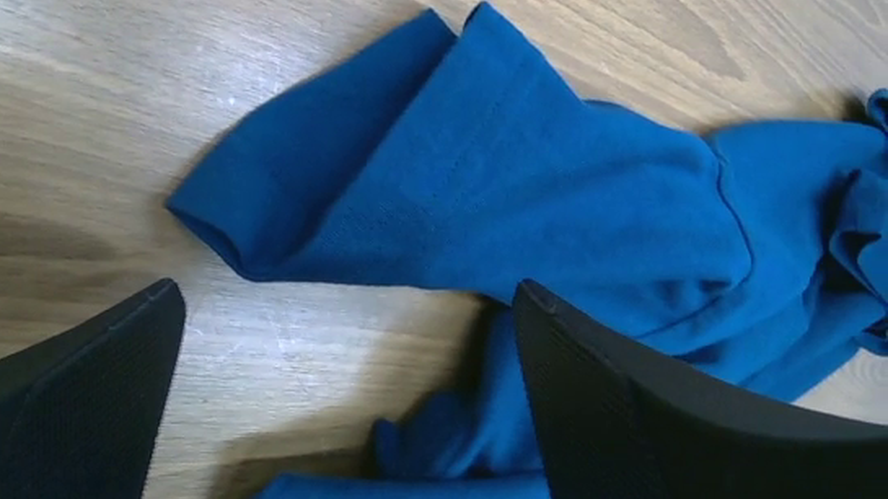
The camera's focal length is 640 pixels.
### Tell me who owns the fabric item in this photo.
The photo can't tell me who owns it.

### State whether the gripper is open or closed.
The gripper is open, with a wide gap between its two fingers.

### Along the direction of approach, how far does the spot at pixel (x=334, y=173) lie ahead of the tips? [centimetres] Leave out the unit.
4

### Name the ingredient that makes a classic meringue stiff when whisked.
Egg whites

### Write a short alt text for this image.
Crumpled blue fabric on a wooden surface, with dark gripper fingers

